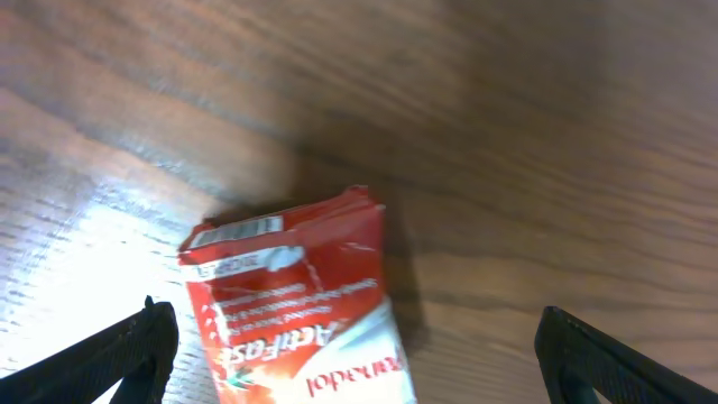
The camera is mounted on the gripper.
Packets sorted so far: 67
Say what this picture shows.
A shiny packet with printed lettering lies on a wooden surface, with the dark tips of a gripper at the lower left and right.
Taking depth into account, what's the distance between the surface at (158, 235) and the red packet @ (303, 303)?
68 mm.
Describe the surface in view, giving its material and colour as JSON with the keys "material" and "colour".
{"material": "wood", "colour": "brown"}
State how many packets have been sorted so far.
So far, 67 packets have been sorted.
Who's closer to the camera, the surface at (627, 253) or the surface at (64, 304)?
The surface at (64, 304).
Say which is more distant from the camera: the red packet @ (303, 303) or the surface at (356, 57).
The surface at (356, 57).
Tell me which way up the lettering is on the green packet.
The packet is red and white rather than green, and its lettering appears upside down.
